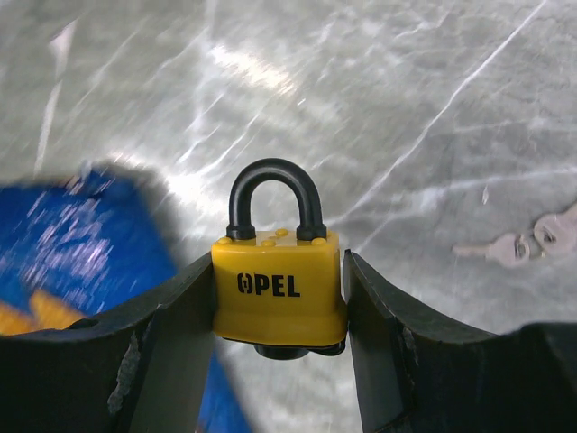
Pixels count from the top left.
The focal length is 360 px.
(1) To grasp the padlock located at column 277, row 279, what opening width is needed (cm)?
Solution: 4.5 cm
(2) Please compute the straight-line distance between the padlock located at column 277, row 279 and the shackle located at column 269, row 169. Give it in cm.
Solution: 3.8 cm
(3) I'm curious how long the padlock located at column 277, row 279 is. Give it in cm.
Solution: 7.1 cm
